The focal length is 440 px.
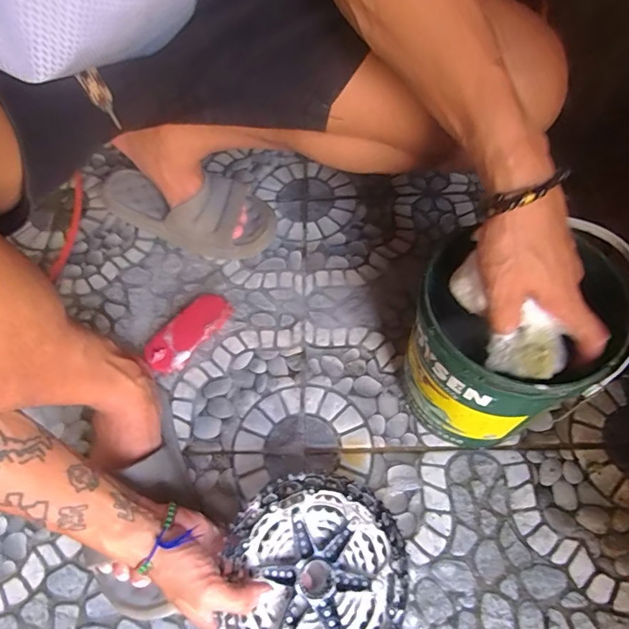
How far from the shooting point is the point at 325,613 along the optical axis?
0.411 meters

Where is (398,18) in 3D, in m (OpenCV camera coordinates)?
(0.057, -0.197, 0.311)

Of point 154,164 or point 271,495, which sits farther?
point 154,164

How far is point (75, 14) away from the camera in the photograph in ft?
0.816

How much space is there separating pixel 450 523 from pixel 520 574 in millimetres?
81

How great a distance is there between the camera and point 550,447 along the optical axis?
50.8cm

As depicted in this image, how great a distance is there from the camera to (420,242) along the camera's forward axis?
669mm

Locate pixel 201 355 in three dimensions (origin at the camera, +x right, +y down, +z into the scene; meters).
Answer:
(-0.152, 0.056, 0.594)

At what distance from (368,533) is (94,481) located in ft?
0.893

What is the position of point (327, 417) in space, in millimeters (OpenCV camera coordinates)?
(16, 129, 541)

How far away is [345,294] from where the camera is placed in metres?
0.638

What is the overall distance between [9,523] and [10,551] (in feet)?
0.104

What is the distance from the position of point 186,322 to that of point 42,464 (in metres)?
0.280

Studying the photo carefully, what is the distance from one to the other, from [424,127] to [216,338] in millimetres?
367

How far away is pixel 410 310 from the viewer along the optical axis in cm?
61.0

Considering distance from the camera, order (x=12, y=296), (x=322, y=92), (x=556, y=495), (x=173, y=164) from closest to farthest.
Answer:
(x=12, y=296) < (x=322, y=92) < (x=556, y=495) < (x=173, y=164)

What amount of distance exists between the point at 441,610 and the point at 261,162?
695mm

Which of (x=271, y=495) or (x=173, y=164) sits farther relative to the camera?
(x=173, y=164)

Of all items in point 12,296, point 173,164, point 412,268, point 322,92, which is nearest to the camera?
point 12,296

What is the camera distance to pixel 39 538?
487 millimetres

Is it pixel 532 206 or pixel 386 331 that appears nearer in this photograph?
pixel 532 206

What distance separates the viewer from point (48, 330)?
11.50 inches

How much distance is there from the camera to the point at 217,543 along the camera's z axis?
413 mm
